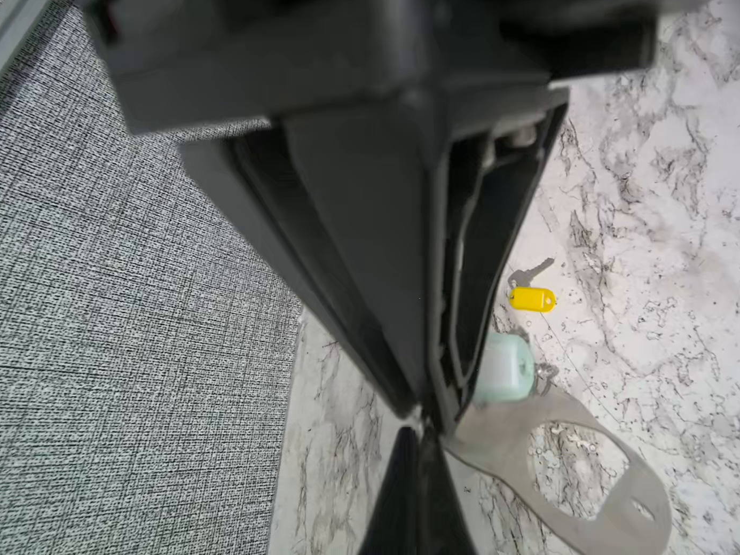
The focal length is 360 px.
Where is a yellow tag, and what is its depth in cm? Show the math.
Position in the image: (535, 299)
Edges: (510, 297), (555, 301)
Apparent size = sqrt((555 - 510)^2 + (301 - 297)^2) = 45 px
Actual size: about 4.6 cm
Distance = focal length * actual size / apparent size = 360 * 4.6 / 45 = 36.8 cm
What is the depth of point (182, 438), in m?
0.52
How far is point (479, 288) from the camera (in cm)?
9.0
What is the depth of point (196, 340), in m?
0.56
